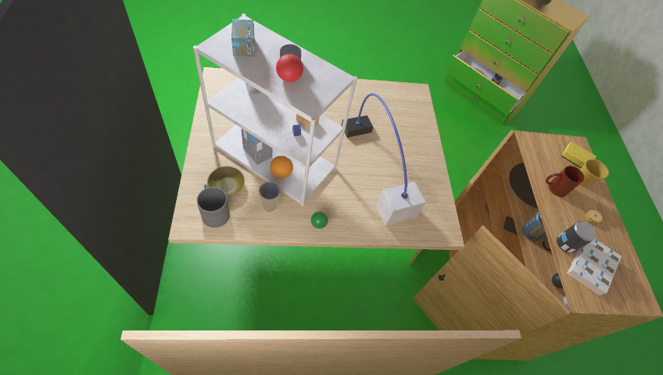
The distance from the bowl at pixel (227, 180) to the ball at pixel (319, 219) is 0.35 m.
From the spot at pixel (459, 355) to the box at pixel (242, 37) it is 1.11 m.
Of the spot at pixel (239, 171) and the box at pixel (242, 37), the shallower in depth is the box at pixel (242, 37).
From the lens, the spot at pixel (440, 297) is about 1.87 m away.
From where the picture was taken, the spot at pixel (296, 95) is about 1.03 m away.
